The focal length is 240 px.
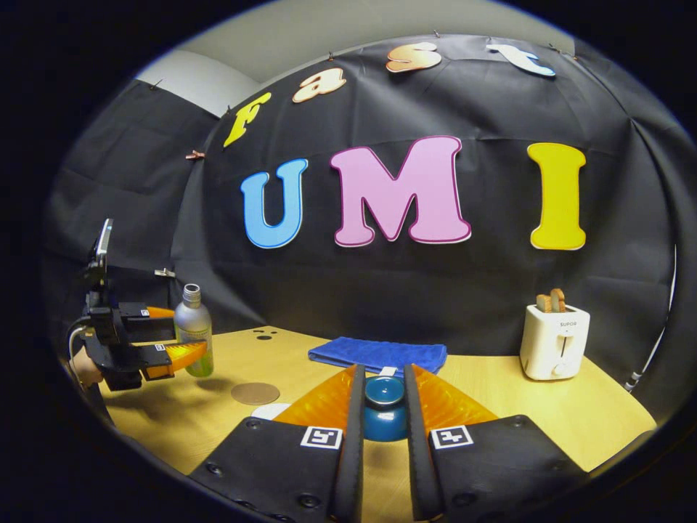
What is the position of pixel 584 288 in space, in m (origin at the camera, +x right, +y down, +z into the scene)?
(0.570, 0.071, 0.344)

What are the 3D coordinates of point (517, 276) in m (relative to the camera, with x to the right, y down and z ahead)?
(0.399, 0.039, 0.449)

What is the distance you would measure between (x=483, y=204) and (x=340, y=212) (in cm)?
39.8

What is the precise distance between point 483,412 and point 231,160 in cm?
135.5

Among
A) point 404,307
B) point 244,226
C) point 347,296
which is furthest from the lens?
point 244,226

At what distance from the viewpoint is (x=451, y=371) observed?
0.457 metres

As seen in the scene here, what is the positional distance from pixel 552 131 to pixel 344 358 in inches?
35.13

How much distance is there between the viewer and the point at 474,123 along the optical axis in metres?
0.459

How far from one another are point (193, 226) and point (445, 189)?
1310mm

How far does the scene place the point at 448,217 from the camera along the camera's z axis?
1.704 ft

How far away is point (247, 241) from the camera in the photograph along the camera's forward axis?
89.0 cm

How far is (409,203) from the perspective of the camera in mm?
570

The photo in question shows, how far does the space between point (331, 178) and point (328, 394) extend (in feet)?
2.294

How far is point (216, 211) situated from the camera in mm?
1028

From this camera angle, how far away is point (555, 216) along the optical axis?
1.208ft

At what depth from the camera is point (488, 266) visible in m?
0.485

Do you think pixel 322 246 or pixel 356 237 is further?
pixel 322 246

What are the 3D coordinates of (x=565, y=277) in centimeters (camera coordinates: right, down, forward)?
(51.3, 4.1, 37.6)

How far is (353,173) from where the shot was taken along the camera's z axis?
647 mm

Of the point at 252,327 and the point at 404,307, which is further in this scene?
the point at 252,327

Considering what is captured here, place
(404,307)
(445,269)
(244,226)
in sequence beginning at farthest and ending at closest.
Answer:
(244,226) → (404,307) → (445,269)

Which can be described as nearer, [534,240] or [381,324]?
[534,240]

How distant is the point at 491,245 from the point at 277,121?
1051 mm
